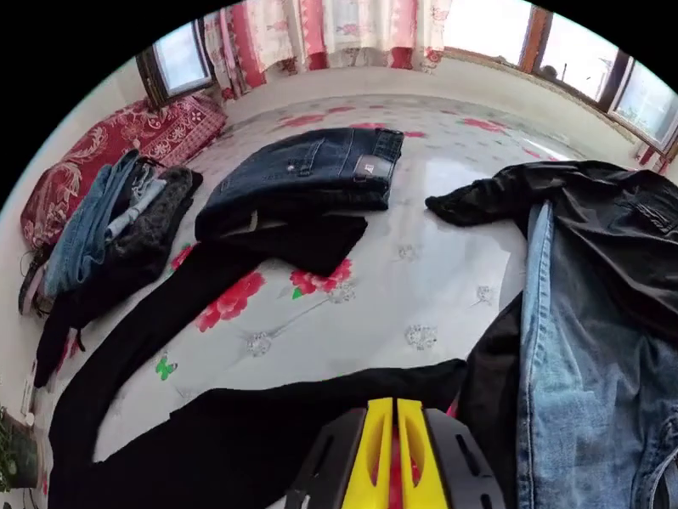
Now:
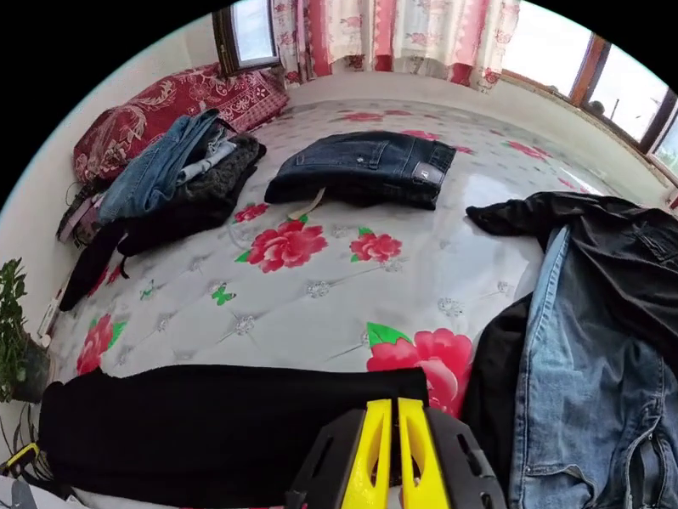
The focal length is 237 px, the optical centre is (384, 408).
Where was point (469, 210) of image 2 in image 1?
[429, 201]
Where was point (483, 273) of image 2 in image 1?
[457, 278]
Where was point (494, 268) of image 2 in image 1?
[469, 270]
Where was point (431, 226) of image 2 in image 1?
[387, 230]
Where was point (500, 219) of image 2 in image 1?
[468, 206]
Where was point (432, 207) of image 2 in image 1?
[383, 207]
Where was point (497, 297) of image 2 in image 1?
[478, 309]
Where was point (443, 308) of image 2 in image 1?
[413, 339]
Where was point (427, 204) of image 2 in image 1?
[377, 204]
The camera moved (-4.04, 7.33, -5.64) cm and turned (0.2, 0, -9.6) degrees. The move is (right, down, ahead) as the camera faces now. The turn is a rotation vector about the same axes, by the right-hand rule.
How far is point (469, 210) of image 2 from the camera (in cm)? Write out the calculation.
Same point in image 1: (429, 201)
Lens distortion: too large to triangulate
Estimated depth ≈ 36.3 cm
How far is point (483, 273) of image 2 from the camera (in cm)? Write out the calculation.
Same point in image 1: (457, 278)
Lens distortion: too large to triangulate
Estimated depth ≈ 34.1 cm
